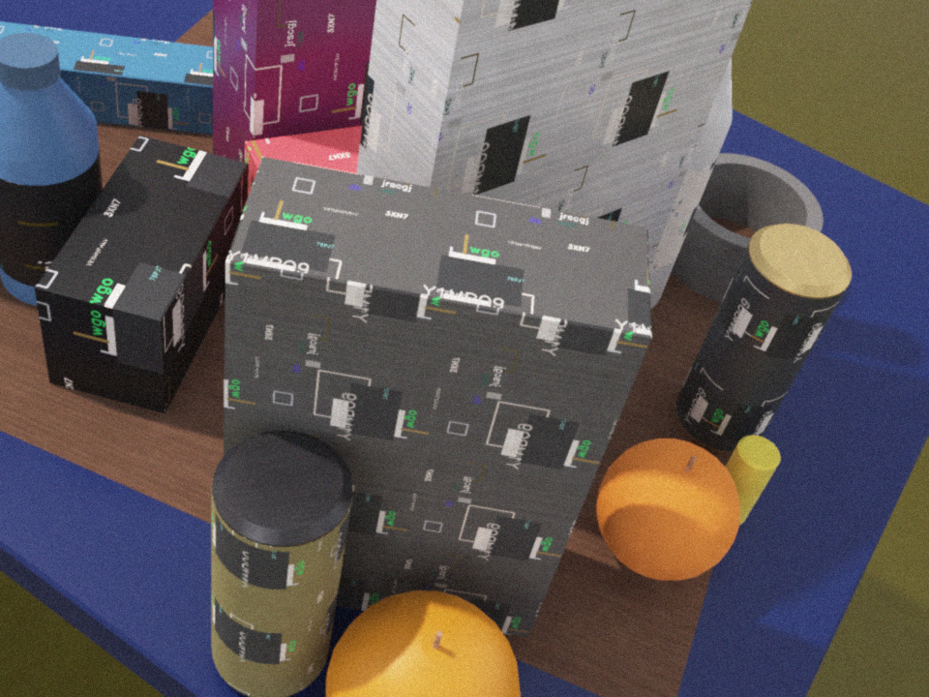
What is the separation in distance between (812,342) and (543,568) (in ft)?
0.64

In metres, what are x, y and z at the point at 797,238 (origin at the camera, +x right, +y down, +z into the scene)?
(0.169, -0.056, 0.580)

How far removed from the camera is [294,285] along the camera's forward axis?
39.4 cm

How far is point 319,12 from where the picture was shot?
62.0 cm

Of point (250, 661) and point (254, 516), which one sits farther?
point (250, 661)

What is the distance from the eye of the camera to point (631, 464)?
563mm

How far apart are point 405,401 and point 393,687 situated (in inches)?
4.52

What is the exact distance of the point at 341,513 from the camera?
1.406 ft

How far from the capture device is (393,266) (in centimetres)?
40.0

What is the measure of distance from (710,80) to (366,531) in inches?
10.65

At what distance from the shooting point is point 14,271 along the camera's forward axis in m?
0.63

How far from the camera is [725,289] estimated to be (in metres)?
0.73

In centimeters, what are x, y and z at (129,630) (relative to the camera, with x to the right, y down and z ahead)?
(-15.4, 12.9, 52.4)

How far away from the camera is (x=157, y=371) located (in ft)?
1.92

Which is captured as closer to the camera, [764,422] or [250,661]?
[250,661]

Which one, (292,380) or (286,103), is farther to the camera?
(286,103)

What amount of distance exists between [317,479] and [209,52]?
43.1 centimetres
